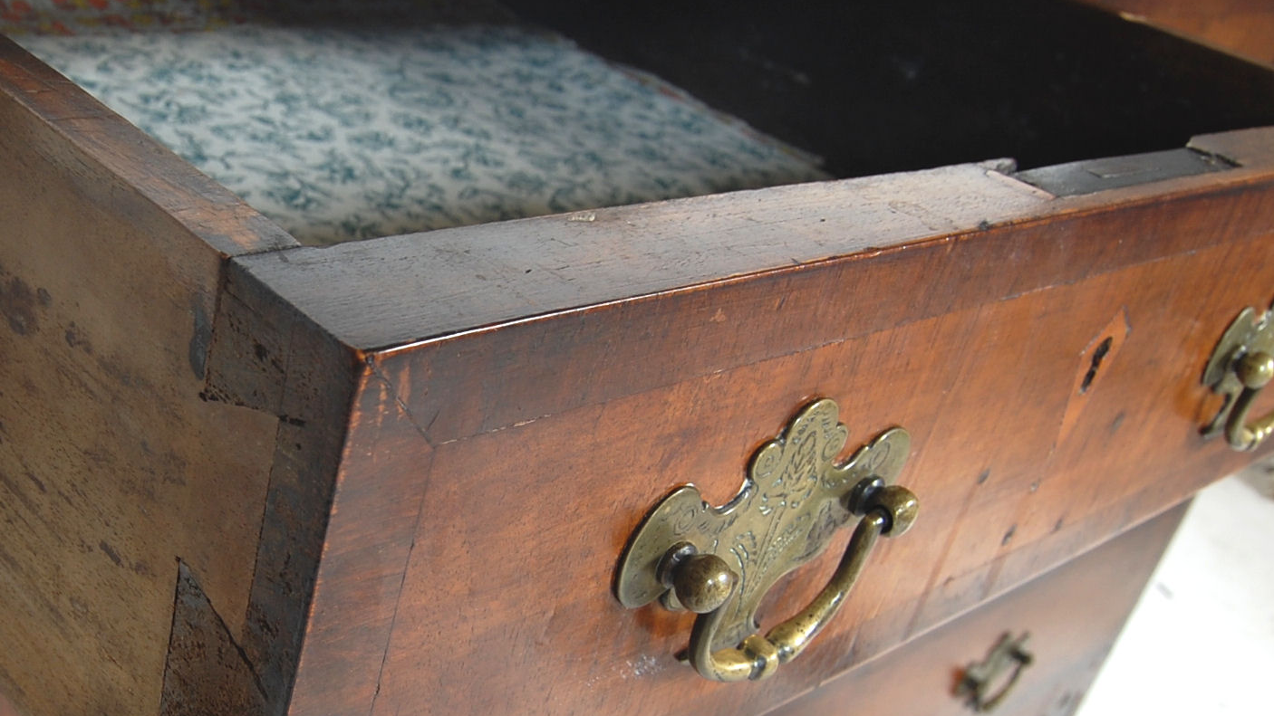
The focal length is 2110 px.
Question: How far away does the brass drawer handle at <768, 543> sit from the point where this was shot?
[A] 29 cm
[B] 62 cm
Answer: [B]

